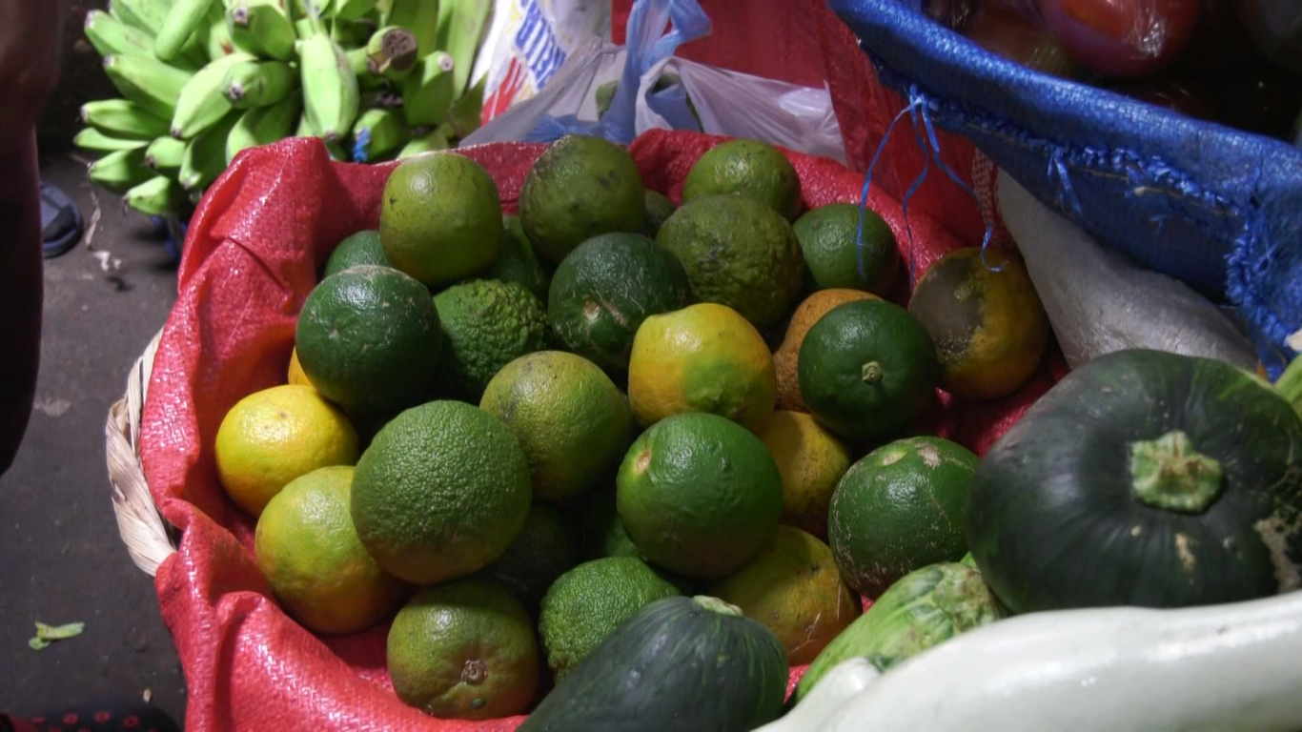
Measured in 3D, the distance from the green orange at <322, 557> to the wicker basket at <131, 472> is 5 in.
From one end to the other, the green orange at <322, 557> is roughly 3 in.
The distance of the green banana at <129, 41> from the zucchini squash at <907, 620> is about 36 in.
